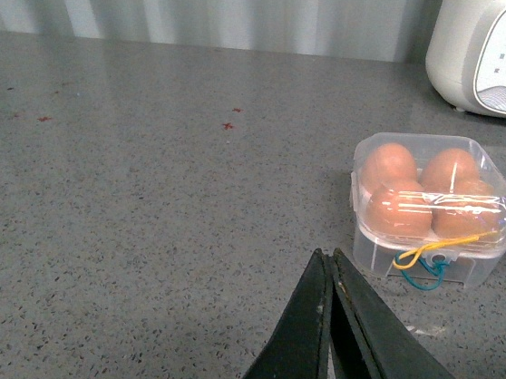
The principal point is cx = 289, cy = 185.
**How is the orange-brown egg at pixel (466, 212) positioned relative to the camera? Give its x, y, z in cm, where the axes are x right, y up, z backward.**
(10.4, -1.6, -21.2)

